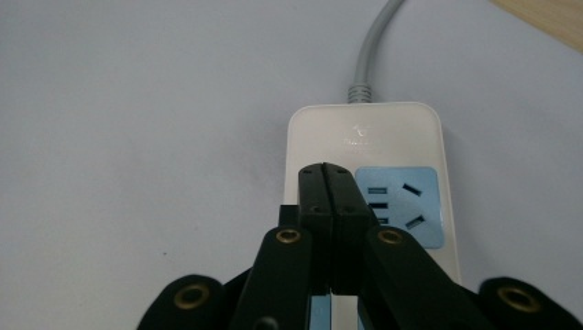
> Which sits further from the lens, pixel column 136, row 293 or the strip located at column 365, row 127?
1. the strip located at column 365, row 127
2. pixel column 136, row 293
2
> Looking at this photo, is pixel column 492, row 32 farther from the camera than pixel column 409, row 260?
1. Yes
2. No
1
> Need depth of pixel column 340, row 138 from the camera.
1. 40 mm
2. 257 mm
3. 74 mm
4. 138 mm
4
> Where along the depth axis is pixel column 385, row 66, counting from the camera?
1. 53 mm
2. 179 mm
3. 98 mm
2
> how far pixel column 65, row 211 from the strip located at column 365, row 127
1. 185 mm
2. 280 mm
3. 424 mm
1
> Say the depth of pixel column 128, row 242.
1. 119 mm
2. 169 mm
2
